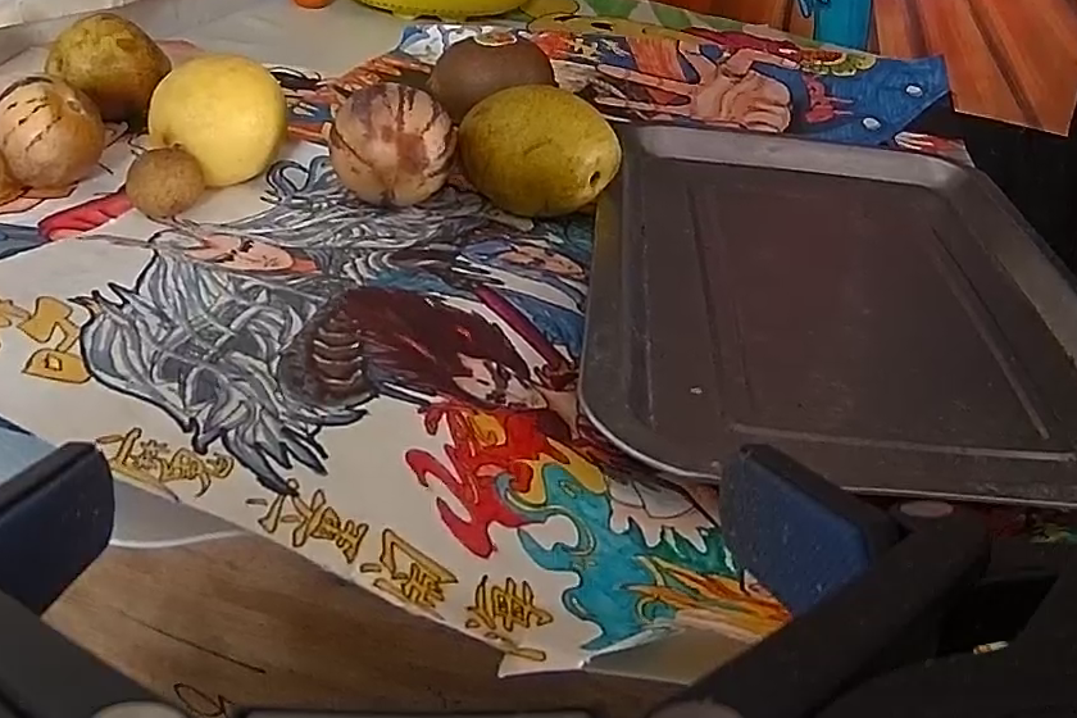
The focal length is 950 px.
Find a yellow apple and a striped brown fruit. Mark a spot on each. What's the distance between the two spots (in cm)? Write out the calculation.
Yellow apple: pixel (218, 118), depth: about 37.0 cm
Striped brown fruit: pixel (391, 144), depth: about 36.7 cm
Gap across the image: about 7.0 cm
Depth gap = 37.0 - 36.7 = 0.3 cm
Straight-line distance = sqrt(gap across the image^2 + depth gap^2) = sqrt(7.0^2 + 0.3^2) = 7.0 cm
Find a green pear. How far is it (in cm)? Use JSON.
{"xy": [541, 150], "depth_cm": 36.7}
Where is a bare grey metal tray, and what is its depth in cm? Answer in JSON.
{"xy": [859, 321], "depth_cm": 32.4}
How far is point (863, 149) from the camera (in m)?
0.468
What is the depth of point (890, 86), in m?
0.557
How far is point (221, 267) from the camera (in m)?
0.316
